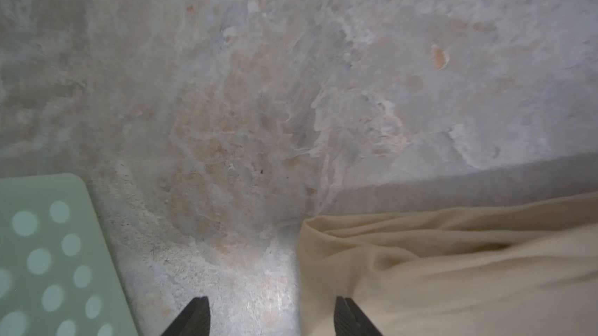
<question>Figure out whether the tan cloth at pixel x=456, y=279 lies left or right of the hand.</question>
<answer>right</answer>
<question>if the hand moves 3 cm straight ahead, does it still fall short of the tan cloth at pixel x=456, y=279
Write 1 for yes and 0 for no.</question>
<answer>0</answer>
